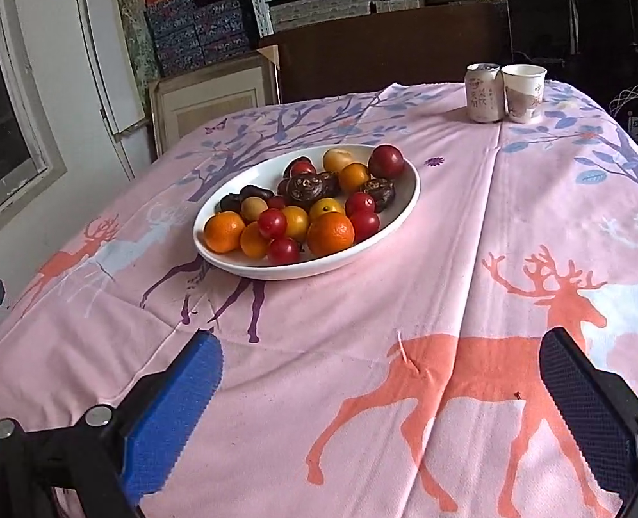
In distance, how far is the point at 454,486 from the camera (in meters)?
0.180

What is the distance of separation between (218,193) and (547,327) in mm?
402

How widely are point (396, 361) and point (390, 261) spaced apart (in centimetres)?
12.0

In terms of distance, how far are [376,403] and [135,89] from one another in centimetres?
179.6

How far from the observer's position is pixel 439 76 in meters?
1.223

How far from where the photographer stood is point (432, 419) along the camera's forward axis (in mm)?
222

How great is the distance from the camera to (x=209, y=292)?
0.394 m

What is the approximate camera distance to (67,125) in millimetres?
1276

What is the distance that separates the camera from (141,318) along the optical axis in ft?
1.268

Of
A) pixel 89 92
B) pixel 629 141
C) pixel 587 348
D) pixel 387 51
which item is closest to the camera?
pixel 587 348

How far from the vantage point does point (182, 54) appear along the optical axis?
1.569 m

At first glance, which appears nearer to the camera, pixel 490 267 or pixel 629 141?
pixel 490 267

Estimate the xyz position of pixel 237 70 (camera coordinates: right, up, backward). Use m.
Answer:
(-0.341, 0.724, -1.408)

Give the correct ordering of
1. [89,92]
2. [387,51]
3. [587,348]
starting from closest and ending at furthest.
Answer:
[587,348]
[387,51]
[89,92]

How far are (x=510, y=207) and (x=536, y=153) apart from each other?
0.444 ft

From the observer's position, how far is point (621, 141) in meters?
0.393

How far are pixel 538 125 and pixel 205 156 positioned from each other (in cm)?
59.3

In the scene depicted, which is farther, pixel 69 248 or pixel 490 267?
pixel 69 248

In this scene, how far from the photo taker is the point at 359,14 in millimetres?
1243

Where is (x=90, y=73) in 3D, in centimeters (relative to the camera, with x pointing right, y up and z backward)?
(-99.3, 72.8, -131.9)

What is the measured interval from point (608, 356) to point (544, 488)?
108 mm

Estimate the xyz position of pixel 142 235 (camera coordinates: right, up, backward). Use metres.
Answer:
(-0.256, 0.029, -0.529)

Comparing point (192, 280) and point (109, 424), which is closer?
point (109, 424)
